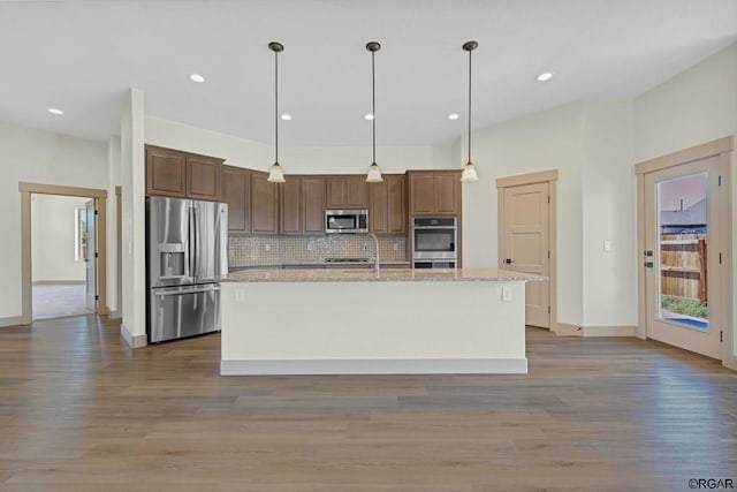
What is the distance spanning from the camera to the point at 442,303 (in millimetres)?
3275

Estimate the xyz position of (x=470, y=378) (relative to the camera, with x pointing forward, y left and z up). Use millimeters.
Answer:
(3133, -893, -1160)

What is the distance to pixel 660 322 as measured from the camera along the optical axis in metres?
4.20

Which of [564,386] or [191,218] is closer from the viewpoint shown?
[564,386]

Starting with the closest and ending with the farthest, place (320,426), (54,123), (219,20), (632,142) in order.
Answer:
(320,426)
(219,20)
(632,142)
(54,123)

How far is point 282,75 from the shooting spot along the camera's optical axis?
3719mm

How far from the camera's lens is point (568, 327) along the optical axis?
4.58 metres

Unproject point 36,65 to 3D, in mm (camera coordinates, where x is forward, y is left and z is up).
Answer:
(3504, 3256, 1772)

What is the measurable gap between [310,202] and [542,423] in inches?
183

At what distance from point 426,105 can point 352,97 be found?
0.95 meters

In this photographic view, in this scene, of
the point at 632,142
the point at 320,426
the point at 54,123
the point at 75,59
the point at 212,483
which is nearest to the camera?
the point at 212,483

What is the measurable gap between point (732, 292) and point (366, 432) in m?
3.64

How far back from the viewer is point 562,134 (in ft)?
15.2

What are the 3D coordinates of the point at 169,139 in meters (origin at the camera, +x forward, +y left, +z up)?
(4.95, 2.75, 1.47)

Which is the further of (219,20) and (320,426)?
(219,20)

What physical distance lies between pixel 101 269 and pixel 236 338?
14.7 feet

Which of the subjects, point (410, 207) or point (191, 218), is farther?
point (410, 207)

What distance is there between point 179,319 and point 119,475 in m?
2.80

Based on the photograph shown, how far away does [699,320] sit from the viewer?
3.77 m

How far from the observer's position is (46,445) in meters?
2.12

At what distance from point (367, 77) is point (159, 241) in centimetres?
305

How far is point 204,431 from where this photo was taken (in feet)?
7.41

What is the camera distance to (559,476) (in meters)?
1.82
